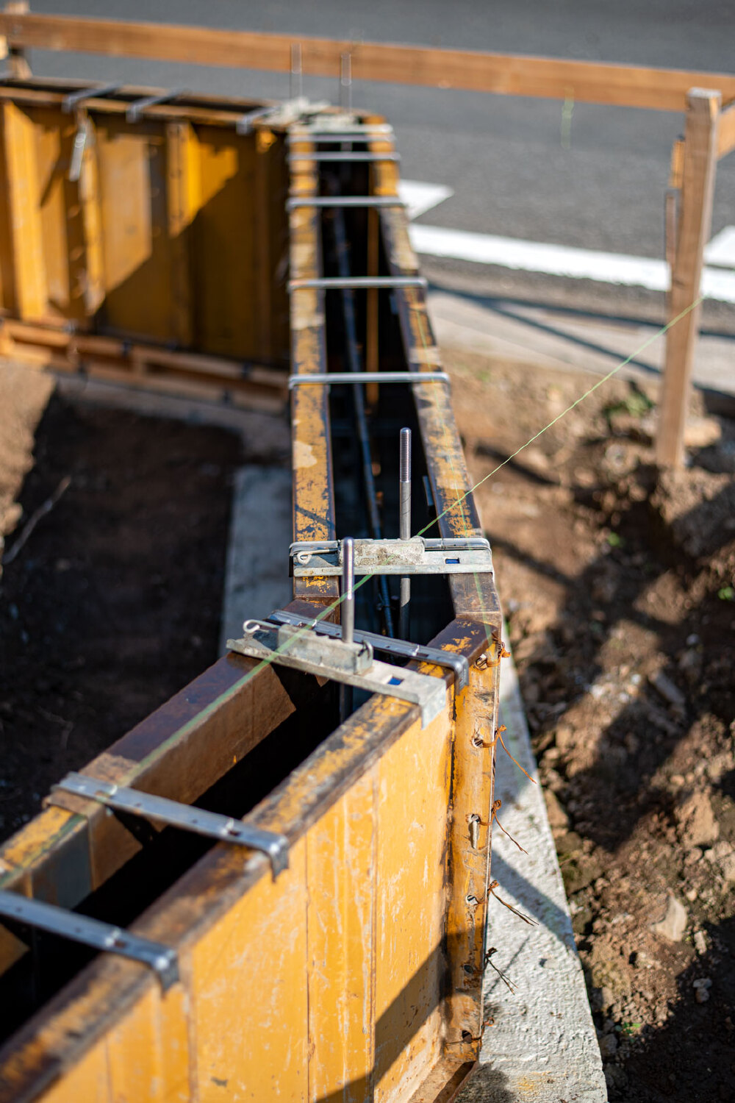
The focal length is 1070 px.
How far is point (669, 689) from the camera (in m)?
4.539
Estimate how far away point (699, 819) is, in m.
3.816
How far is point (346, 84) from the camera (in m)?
6.945
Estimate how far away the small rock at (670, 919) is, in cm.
348.6
